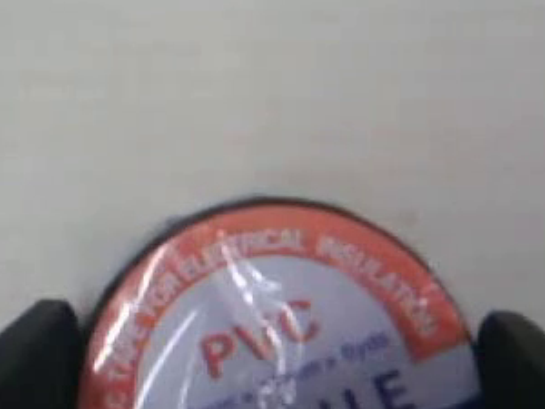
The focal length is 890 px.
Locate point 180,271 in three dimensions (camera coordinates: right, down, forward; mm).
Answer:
(-12, 8, 114)

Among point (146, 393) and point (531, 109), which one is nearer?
point (146, 393)

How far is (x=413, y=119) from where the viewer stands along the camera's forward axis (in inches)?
5.38

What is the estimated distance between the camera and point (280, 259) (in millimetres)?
114

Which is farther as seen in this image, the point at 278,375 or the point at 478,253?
the point at 478,253

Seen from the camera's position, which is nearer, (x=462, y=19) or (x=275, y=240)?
(x=275, y=240)

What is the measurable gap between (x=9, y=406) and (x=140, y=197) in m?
0.047

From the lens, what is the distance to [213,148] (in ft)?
0.444

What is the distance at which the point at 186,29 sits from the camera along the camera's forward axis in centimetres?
13.9

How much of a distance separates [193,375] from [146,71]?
0.050 meters

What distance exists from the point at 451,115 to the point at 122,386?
6.4 centimetres

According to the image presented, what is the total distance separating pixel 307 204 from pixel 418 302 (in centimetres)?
1.9

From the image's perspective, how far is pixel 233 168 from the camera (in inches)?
5.31

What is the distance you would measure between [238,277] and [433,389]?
0.027 metres

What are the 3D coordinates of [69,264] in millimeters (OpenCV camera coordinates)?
(-30, 9, 132)

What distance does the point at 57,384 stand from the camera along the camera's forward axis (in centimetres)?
10.8

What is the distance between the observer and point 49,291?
0.131 meters

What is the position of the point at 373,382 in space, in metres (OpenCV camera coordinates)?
(0.012, 0.022, 0.111)

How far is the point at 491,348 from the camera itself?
11.2 centimetres

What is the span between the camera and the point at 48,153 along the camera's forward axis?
0.135 metres
